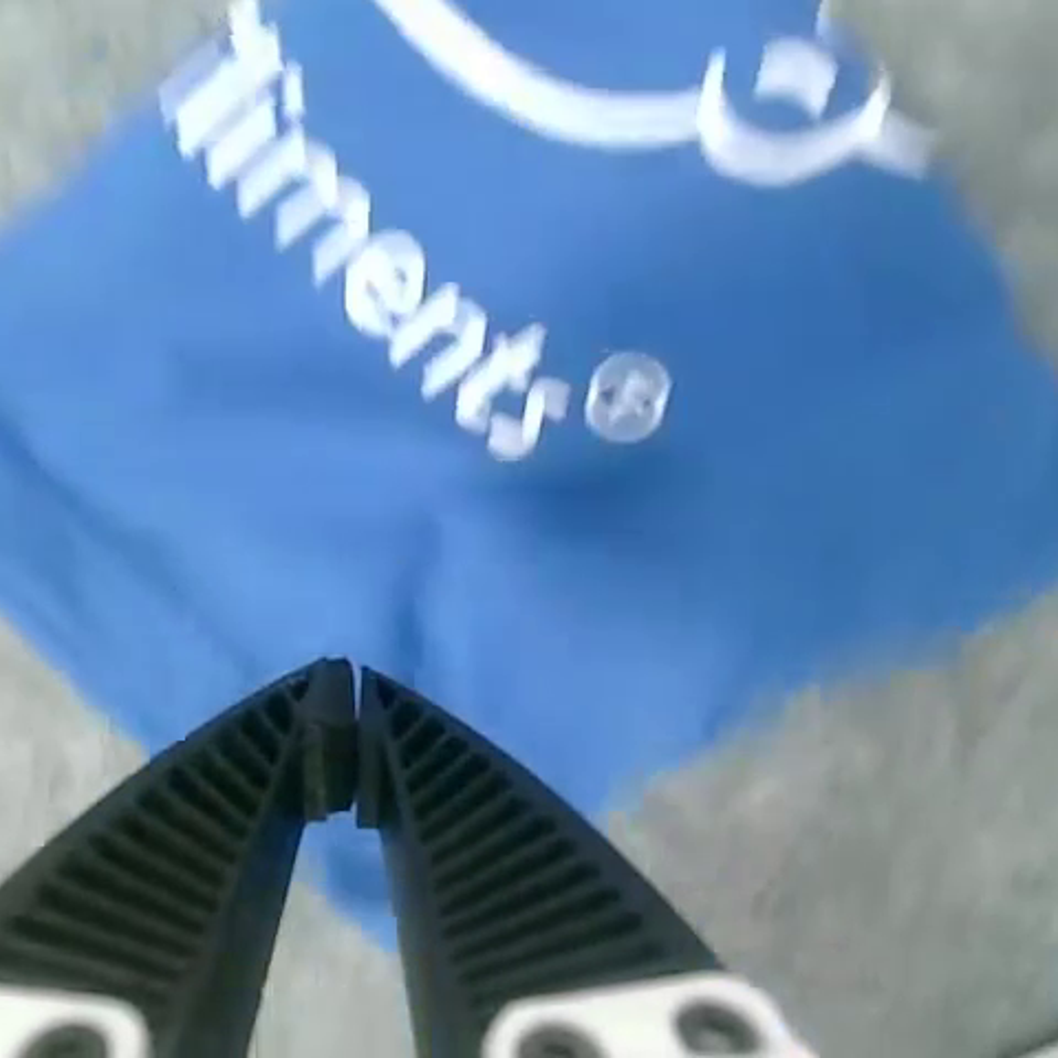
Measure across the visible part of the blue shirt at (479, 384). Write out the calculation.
True span ~ 18.1 cm
Edges: (34, 640), (924, 131)
Span in the image = sqrt((924 - 34)**2 + (640 - 131)**2) = 1025 px
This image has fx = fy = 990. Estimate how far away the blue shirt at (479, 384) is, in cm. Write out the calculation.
Distance = focal length * true span / span in the image = 990 * 18.1 / 1025 = 17.5 cm
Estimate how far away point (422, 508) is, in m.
0.183
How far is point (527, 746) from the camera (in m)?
0.203
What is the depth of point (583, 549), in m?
0.187
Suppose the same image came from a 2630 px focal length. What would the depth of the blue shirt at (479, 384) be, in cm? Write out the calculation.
Distance = focal length * true span / span in the image = 2630 * 18.1 / 1025 = 46.4 cm
